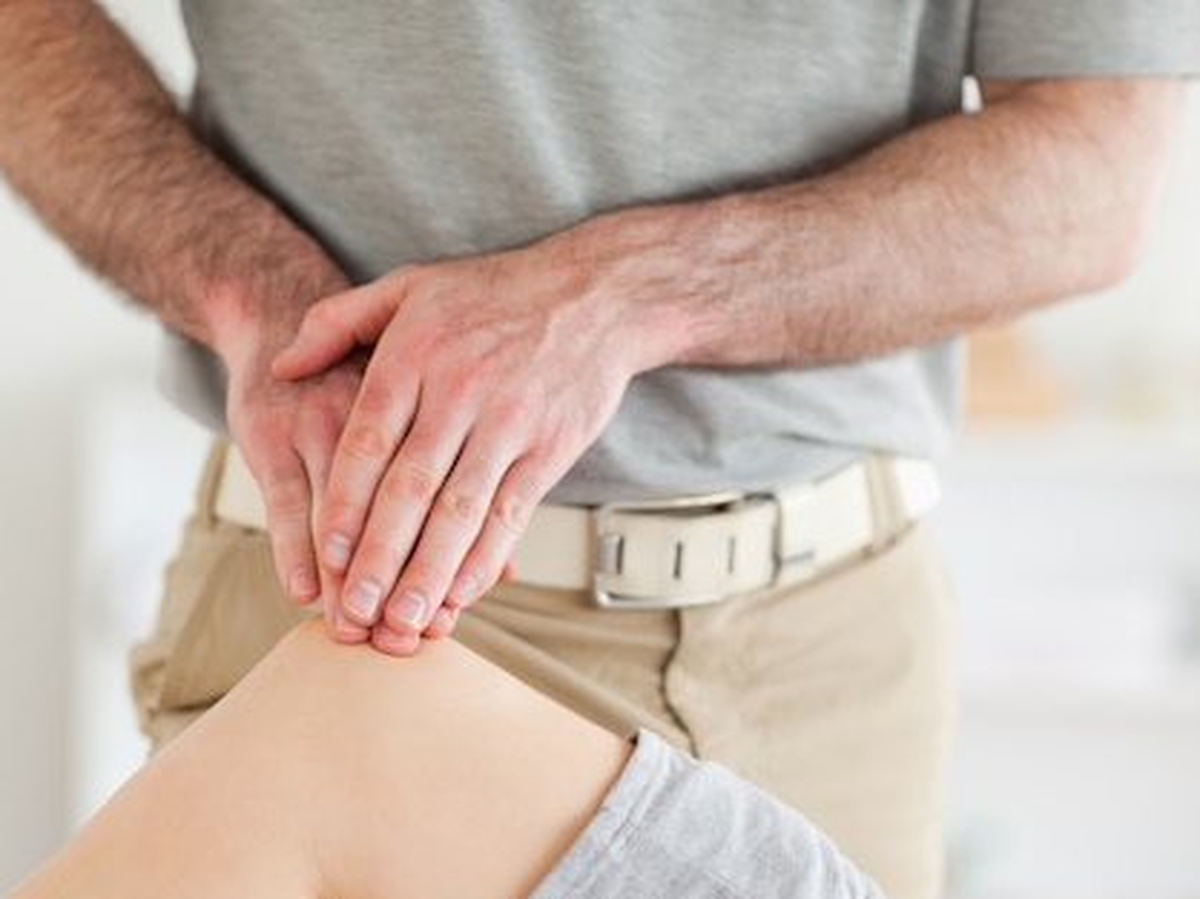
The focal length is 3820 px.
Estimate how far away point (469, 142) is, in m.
1.785
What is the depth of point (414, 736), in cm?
156.2
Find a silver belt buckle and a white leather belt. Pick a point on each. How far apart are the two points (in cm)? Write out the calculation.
Silver belt buckle: pixel (618, 547), depth ~ 177.3 cm
White leather belt: pixel (690, 532), depth ~ 178.0 cm
Gap in the image plane ~ 3.4 cm
Depth gap = 178.0 - 177.3 = 0.7 cm
Total distance = sqrt(gap in the image plane**2 + depth gap**2) = sqrt(3.4**2 + 0.7**2) = 3.5 cm
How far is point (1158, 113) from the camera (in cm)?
183.6
